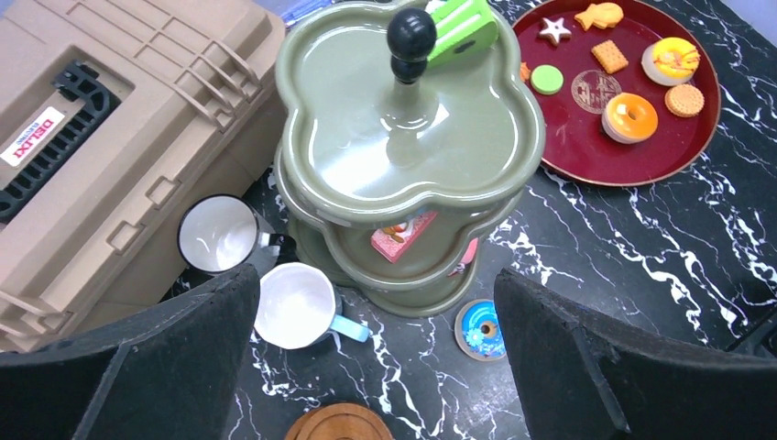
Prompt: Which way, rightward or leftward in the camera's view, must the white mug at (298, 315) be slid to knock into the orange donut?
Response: rightward

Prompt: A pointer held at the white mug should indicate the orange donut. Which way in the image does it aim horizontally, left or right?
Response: right

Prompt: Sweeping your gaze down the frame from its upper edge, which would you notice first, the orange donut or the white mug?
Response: the orange donut

